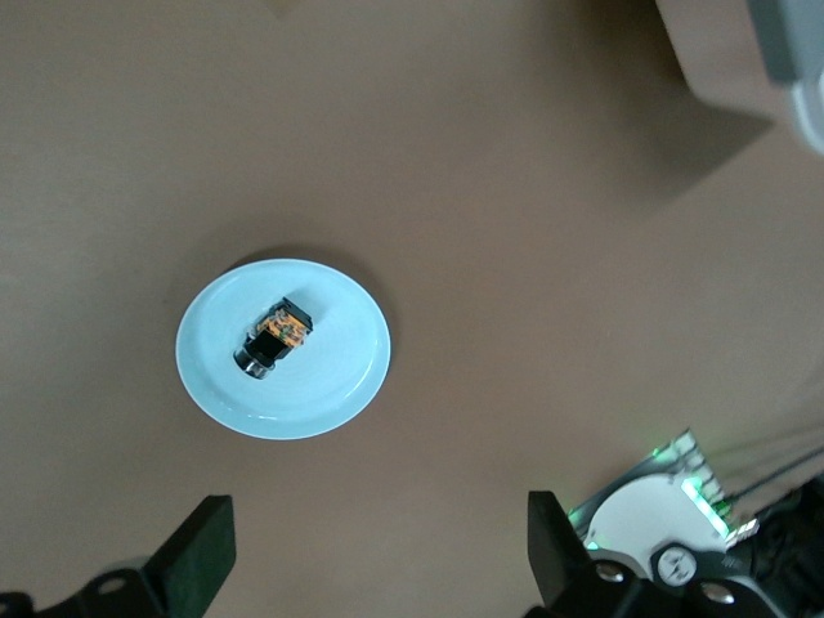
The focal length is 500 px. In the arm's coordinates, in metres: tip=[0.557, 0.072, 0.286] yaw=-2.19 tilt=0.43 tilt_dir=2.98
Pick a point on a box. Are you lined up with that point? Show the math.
Box: pixel (773, 53)
Where the gripper would land: (331, 232)
Gap right in the picture: about 0.259 m
Gap up in the picture: about 0.129 m
Picture right, in the arm's axes = (cos(yaw), sin(yaw)) = (cos(-2.19), sin(-2.19)) = (-0.580, -0.814)
Picture up, in the arm's axes = (-sin(yaw), cos(yaw)) = (0.814, -0.580)
Move = gap right * picture right + gap up * picture up = 0.259 * (-0.580, -0.814) + 0.129 * (0.814, -0.580) = (-0.045, -0.286) m
New position = tip + move = (0.557, 0.072) + (-0.045, -0.286) = (0.512, -0.214) m
Distance to move = sqrt((-0.045)^2 + (-0.286)^2) = 0.290 m
Lined up (within 0.02 m)? 0.290 >= 0.02, so no
